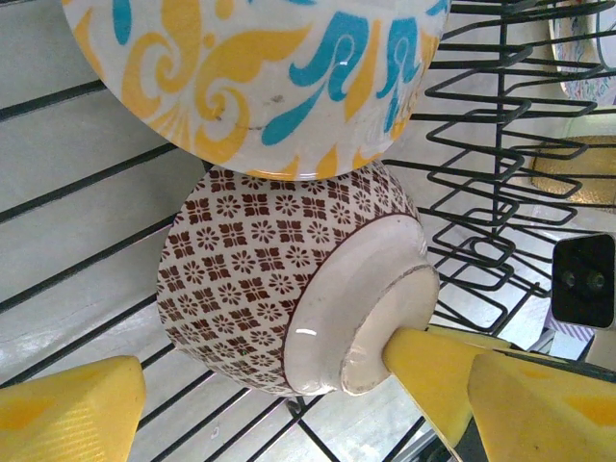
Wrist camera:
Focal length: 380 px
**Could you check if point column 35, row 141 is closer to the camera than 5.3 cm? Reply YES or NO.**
NO.

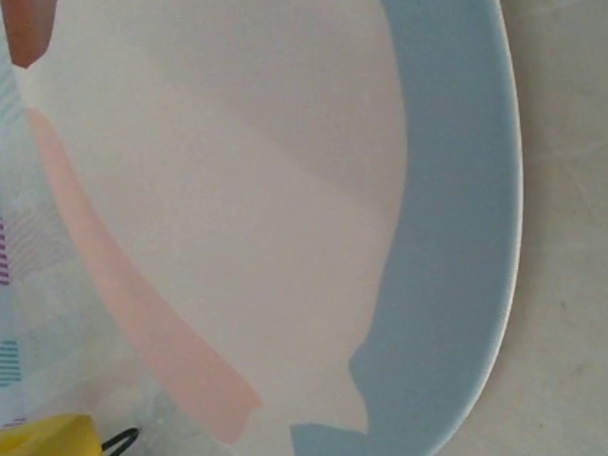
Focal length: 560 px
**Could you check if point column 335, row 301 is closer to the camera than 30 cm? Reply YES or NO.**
YES.

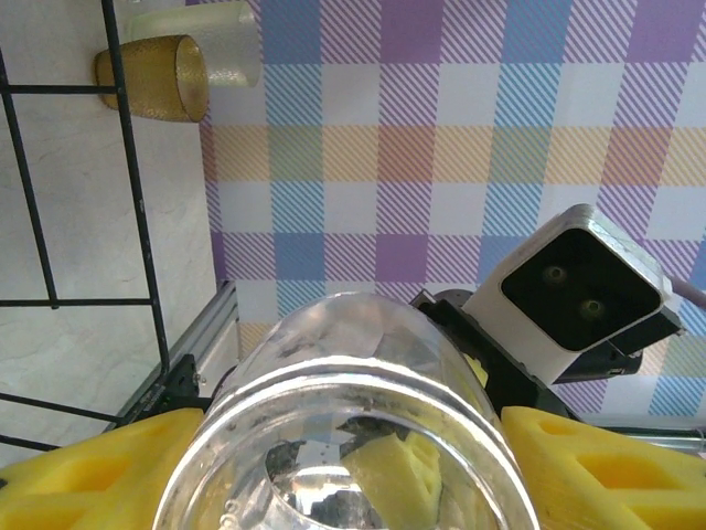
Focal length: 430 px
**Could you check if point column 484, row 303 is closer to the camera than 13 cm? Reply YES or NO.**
NO.

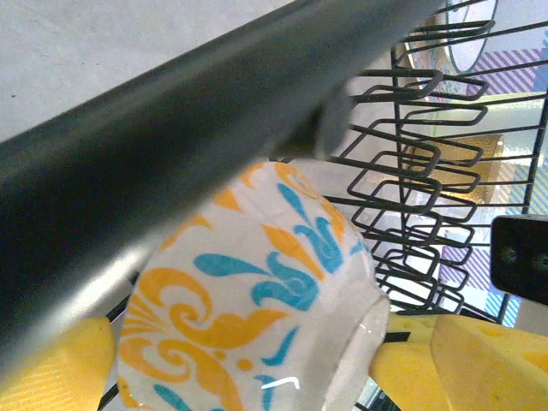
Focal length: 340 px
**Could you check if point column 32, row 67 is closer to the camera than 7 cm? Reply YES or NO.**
NO.

